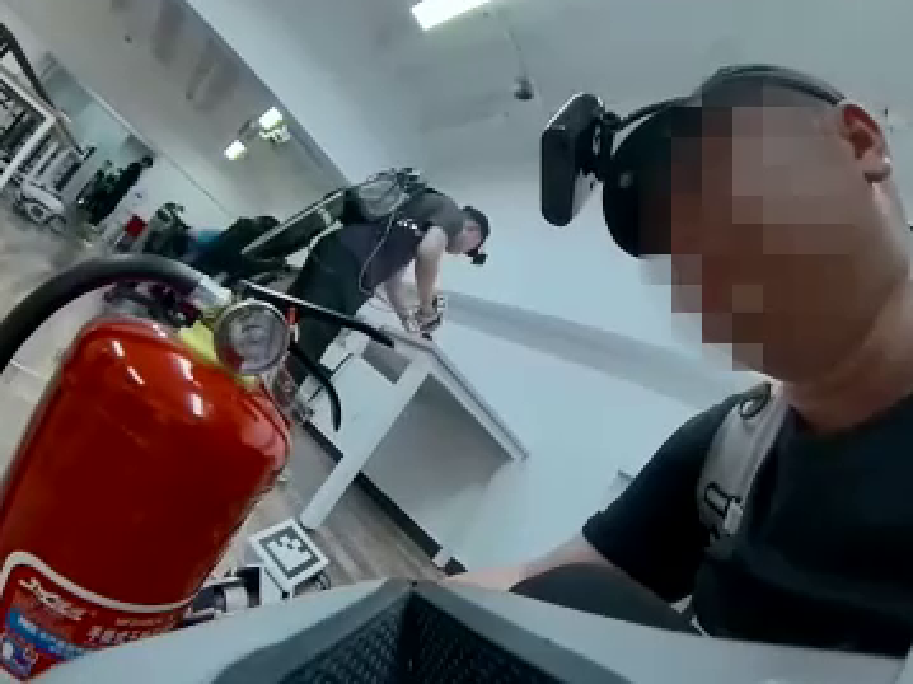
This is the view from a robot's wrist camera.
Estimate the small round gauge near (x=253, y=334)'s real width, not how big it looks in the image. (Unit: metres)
Around 0.035 m
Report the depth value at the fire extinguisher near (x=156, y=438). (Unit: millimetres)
Around 143 mm
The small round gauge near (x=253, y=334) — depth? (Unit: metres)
Around 0.176 m
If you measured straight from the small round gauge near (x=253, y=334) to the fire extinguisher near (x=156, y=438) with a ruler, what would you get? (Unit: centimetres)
Around 6.5 cm
